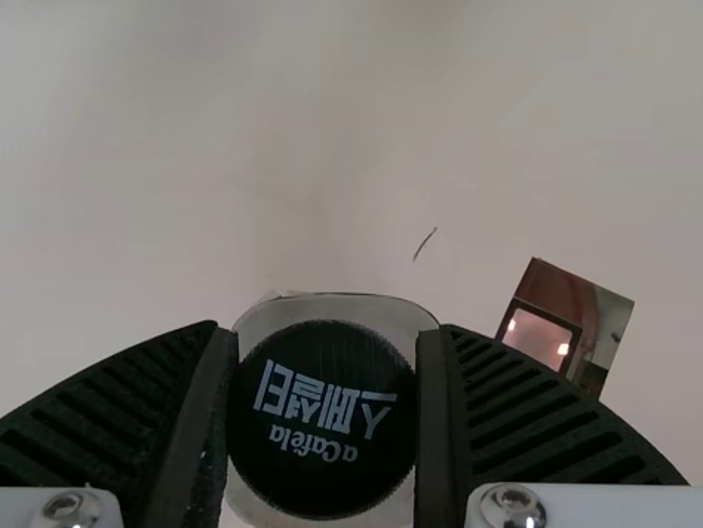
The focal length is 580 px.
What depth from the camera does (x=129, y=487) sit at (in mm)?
77

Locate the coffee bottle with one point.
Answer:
[338,309]

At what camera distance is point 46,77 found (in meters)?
0.360

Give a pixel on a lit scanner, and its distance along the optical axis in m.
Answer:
[542, 340], 0.299 m

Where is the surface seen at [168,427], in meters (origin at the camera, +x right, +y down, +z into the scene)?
(-0.029, 0.026, 0.090)

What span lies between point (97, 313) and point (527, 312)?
231 mm

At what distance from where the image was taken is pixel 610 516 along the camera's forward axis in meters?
0.065

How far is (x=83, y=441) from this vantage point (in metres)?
0.087

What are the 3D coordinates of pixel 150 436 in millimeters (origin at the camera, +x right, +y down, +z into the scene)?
(-31, 26, 88)

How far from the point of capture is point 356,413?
4.34 inches

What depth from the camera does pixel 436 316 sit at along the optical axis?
0.305 m

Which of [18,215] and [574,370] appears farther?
[18,215]

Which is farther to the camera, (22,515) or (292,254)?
(292,254)

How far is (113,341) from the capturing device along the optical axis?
0.310m

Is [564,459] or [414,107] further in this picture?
[414,107]

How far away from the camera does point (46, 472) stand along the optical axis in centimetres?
7.9

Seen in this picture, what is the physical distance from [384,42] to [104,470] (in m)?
0.326

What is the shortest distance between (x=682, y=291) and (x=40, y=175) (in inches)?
14.40
